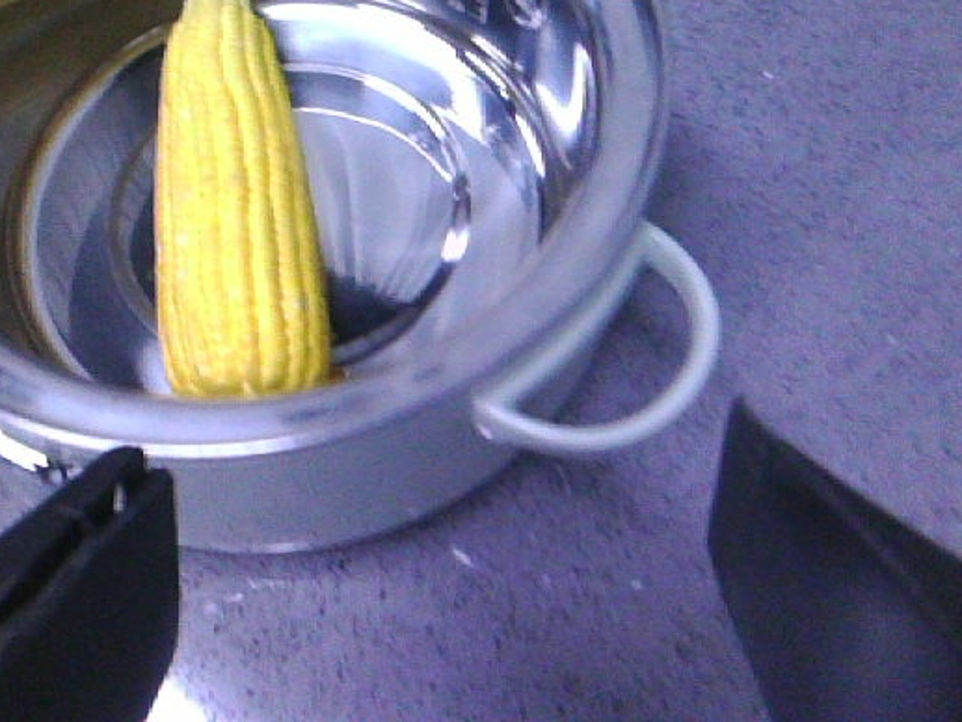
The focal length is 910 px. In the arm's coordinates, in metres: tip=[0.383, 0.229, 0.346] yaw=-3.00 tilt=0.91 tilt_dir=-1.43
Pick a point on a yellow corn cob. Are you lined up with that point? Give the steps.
Yellow corn cob: pixel (233, 203)
Going straight down, the gripper lands at: (445, 700)
Error right in the picture ≈ -0.062 m
Error up in the picture ≈ 0.129 m
Picture right, in the arm's axes = (cos(yaw), sin(yaw)) = (cos(-3.00), sin(-3.00)) = (-0.990, -0.141)
Picture up, in the arm's axes = (-sin(yaw), cos(yaw)) = (0.141, -0.990)
Move = error right × picture right + error up × picture up = -0.062 × (-0.990, -0.141) + 0.129 × (0.141, -0.990) = (0.080, -0.119) m
Target = tip + move = (0.383, 0.229) + (0.080, -0.119) = (0.463, 0.110) m
Distance to move = √(0.080² + (-0.119)²) = 0.143 m
Lined up (within 0.02 m)? 0.143 ≥ 0.02, so no
